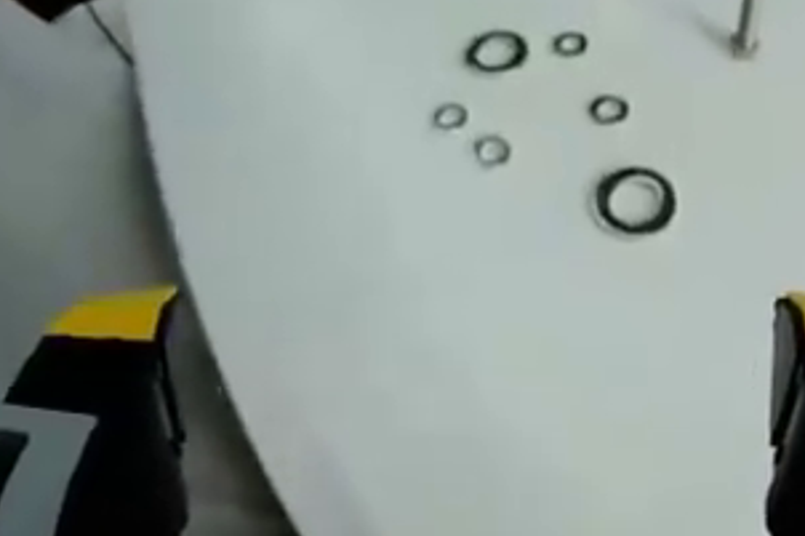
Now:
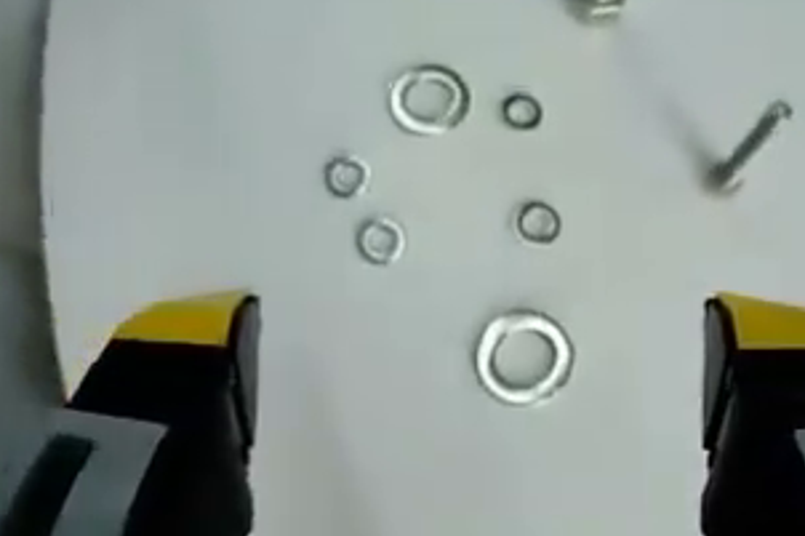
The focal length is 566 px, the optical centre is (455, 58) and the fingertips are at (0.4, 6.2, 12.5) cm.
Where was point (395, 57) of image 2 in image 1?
[458, 33]
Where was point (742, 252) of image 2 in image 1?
[776, 91]
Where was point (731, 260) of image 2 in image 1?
[771, 108]
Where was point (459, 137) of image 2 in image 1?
[527, 71]
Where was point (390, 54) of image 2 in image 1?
[452, 33]
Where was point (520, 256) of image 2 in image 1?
[604, 135]
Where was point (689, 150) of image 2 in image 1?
[709, 35]
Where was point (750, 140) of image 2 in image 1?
out of view
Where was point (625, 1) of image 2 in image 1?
out of view
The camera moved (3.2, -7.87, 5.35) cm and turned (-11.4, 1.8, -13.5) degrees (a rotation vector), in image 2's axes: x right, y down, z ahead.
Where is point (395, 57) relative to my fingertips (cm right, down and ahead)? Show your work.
Same point in image 1: (458, 33)
Lens distortion: small
Corrected for the turn = (458, 33) rotated by (11.4, -1.8, 13.5) degrees = (460, -82)
Shift in y = -82 − 57 = -139 px
Pixels from centre = -82 − 58 = -140 px
Depth = (focal length × move down − pixels from centre × move ahead) ÷ shift = (566 × (-7.87) − (-140) × 5.35) ÷ (-139) = (-4454.42 − (-749)) ÷ (-139) = -3705.42 ÷ (-139) = 26.7 cm
Right of the camera = (x − centre x) × depth ÷ focal length = (395 − 455) × 26.7 ÷ 566 = -2.8 cm
Down from the camera = (y − centre y) × depth ÷ focal length = (57 − 58) × 26.7 ÷ 566 = 0.0 cm
Offset = (right, down, depth) − fingertips = (-2.8, 0.0, 26.7) − (0.4, 6.2, 12.5) = (-3.2, -6.2, 14.2) cm
If I closed now, would that point be between the fingertips? no
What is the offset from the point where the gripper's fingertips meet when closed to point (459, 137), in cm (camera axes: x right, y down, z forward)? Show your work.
Same point in image 1: (527, 71)
Lens distortion: small
Corrected for the turn = (527, 71) rotated by (11.4, -1.8, 13.5) degrees = (518, -27)
Shift in y = -27 − 137 = -164 px
Pixels from centre = -27 − 58 = -85 px
Depth = (focal length × move down − pixels from centre × move ahead) ÷ shift = (566 × (-7.87) − (-85) × 5.35) ÷ (-164) = (-4454.42 − (-454.75)) ÷ (-164) = -3999.67 ÷ (-164) = 24.4 cm
Right of the camera = (x − centre x) × depth ÷ focal length = (459 − 455) × 24.4 ÷ 566 = 0.2 cm
Down from the camera = (y − centre y) × depth ÷ focal length = (137 − 58) × 24.4 ÷ 566 = 3.4 cm
Offset = (right, down, depth) − fingertips = (0.2, 3.4, 24.4) − (0.4, 6.2, 12.5) = (-0.2, -2.8, 11.9) cm
If I closed now, would that point be between the fingertips? no
